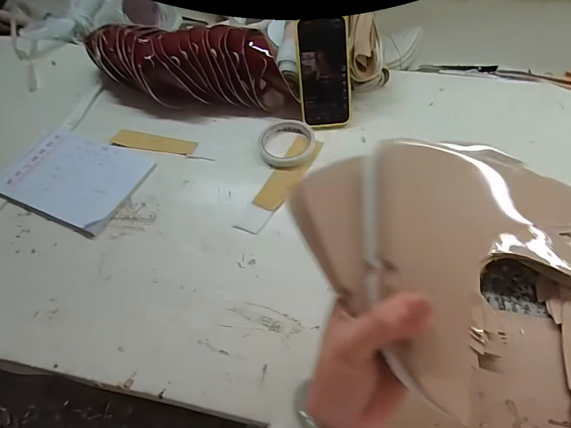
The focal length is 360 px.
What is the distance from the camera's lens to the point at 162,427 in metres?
1.02

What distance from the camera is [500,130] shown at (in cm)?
56.1

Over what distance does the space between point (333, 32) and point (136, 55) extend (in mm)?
326

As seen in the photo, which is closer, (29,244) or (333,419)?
(333,419)

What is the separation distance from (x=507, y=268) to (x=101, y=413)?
1173mm

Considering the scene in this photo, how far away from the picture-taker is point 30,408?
1.09 meters

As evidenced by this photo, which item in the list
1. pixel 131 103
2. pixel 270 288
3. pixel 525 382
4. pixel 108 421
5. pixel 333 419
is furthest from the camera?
pixel 108 421

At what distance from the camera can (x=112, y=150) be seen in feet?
1.97

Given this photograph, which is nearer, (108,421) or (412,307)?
(412,307)

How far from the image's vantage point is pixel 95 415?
1089 mm

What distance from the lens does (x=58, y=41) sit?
0.79 m

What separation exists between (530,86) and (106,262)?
746 millimetres

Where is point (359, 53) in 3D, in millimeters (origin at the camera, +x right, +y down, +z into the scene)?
(121, -260, 570)

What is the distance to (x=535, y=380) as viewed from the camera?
341 millimetres

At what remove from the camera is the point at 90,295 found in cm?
47.3

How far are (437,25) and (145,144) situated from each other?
0.59 m

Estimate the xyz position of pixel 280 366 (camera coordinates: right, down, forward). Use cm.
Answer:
(-0.5, 17.2, 40.1)

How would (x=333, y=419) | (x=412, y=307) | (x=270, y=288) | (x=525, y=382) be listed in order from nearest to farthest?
(x=412, y=307) → (x=333, y=419) → (x=525, y=382) → (x=270, y=288)

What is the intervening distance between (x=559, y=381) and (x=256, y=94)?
553 millimetres

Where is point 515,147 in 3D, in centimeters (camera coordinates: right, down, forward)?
(36.2, -10.5, 53.9)

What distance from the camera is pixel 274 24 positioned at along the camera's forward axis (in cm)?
70.8

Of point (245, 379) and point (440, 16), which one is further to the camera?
point (440, 16)

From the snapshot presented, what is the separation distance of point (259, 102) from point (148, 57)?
188 millimetres
